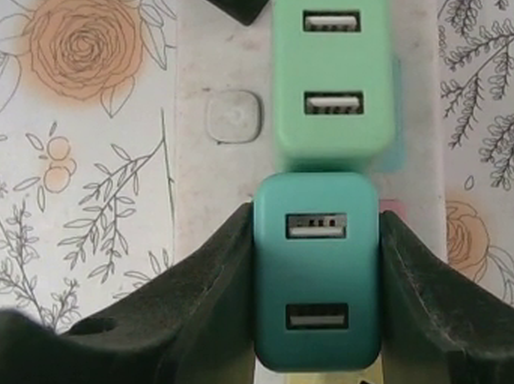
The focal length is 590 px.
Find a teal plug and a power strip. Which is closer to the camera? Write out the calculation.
Teal plug: at (314, 219), depth ≈ 11.8 cm
Power strip: at (224, 65), depth ≈ 17.3 cm
Comparison: 11.8 < 17.3
Closer: teal plug
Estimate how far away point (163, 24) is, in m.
0.207
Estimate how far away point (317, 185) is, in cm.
11.9
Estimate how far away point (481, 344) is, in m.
0.066
